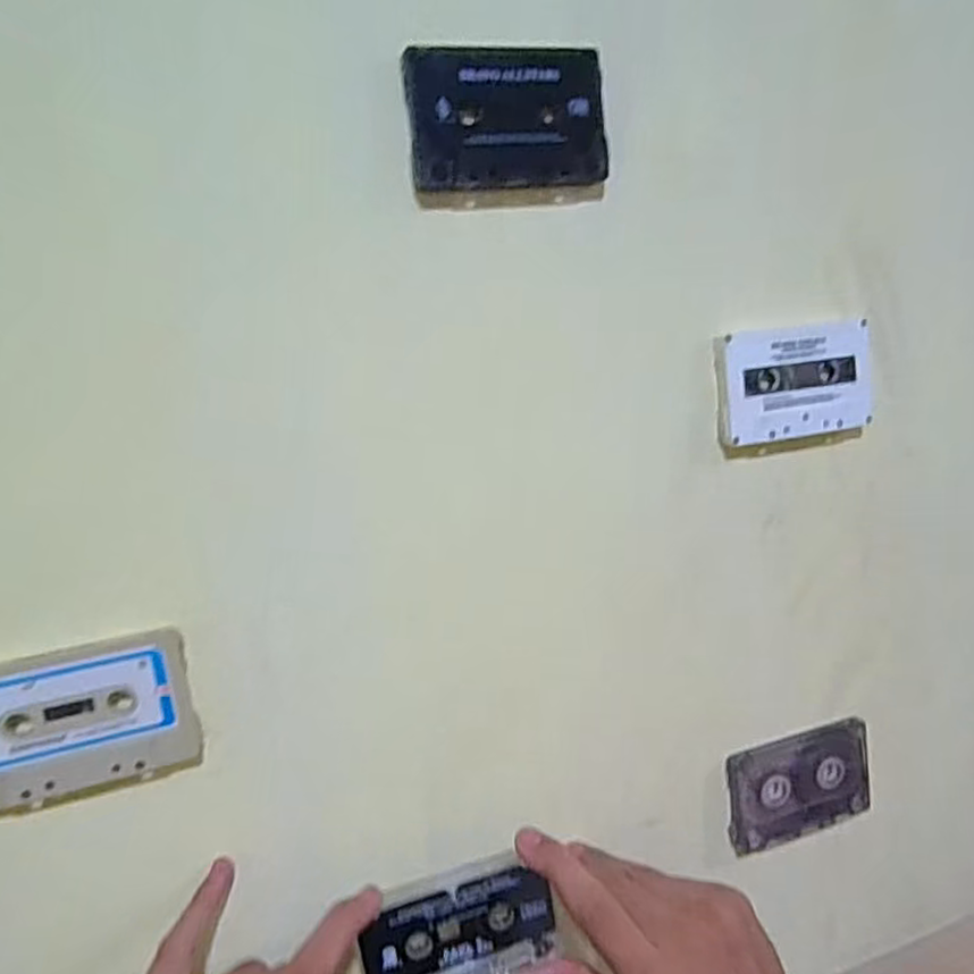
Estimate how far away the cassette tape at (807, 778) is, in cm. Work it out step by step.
Endpoints: (728, 808), (869, 763)
Real span ≈ 9.5 cm
Span in the image = √((869 - 728)² + (808 - 763)²) = 148 px
Focal length ≈ 750 px
Depth = focal length · real span / span in the image = 750 · 9.5 / 148 = 48.1 cm
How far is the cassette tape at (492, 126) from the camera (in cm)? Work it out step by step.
Endpoints: (409, 126), (605, 126)
Real span ≈ 9.6 cm
Span in the image = 605 - 409 = 196 px
Depth = focal length · real span / span in the image = 750 · 9.6 / 196 = 36.7 cm
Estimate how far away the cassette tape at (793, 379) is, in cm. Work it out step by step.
Endpoints: (716, 387), (872, 387)
Real span ≈ 9.2 cm
Span in the image = 872 - 716 = 156 px
Depth = focal length · real span / span in the image = 750 · 9.2 / 156 = 44.2 cm
